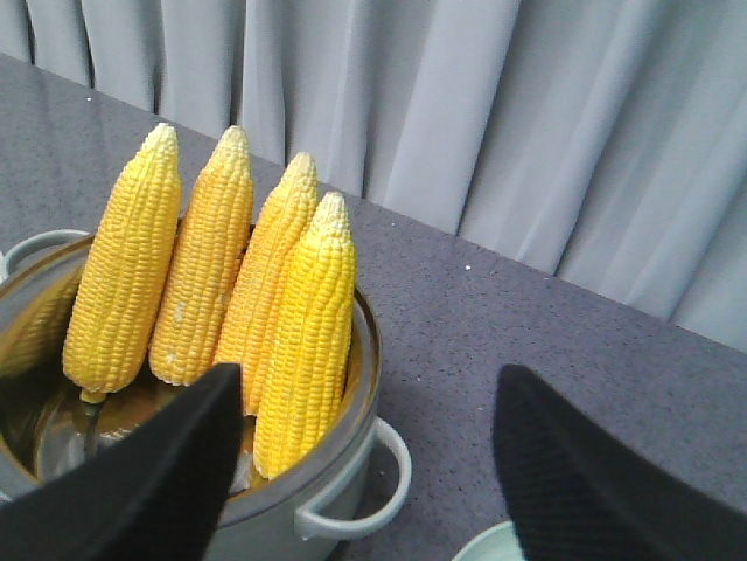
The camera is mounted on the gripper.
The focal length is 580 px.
Question: How far ahead, along the approach direction, is the corn cob at (118, 298) from the gripper fingers (centimetres)? Reply in plain English.
Answer: Looks like 23.7 centimetres.

Question: How far ahead, along the approach direction, is the green plate from the gripper fingers (centimetres)? Reply in plain English.
Answer: Looks like 19.4 centimetres.

Question: Need the vertical delta between the gripper's pointing axis and the green plate in end-effector coordinates. Answer in centimetres. Reply in plain English.
Answer: Offset is 24.5 centimetres down.

Question: Looking at the image, is the green plate situated on the gripper's left or right? Reply in plain English.
Answer: Right for the green plate.

Question: what sideways move puts the gripper in line with the corn cob at (118, 298) (centimetres)? Reply in plain English.
Answer: Around 15.9 centimetres left.

